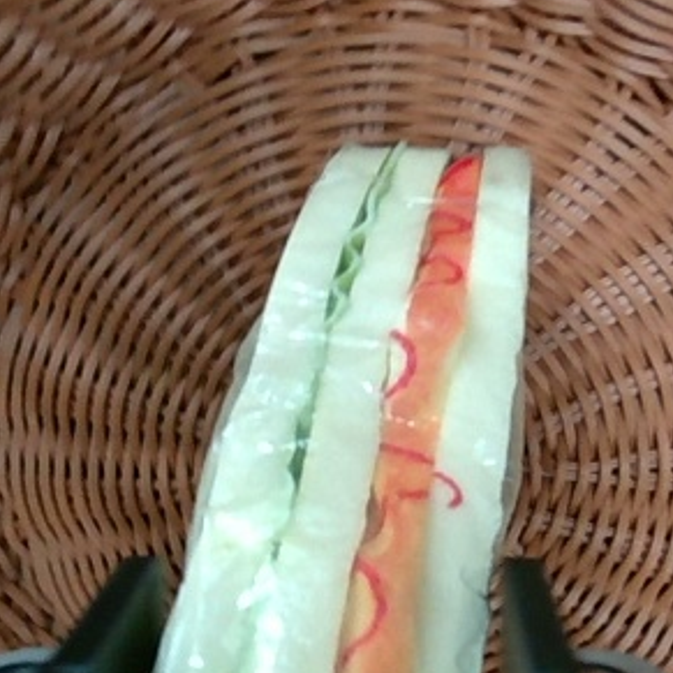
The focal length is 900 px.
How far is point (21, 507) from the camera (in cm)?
24.1
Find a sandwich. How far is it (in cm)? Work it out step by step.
Location: (382, 415)
Edges: (203, 483), (502, 528)
Span in pixels = √((502 − 203)² + (528 − 483)²) = 302 px
True span ≈ 5.1 cm
Depth = focal length × true span ÷ span in pixels = 900 × 5.1 ÷ 302 = 15.2 cm
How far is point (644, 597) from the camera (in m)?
0.232
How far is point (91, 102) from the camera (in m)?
0.218
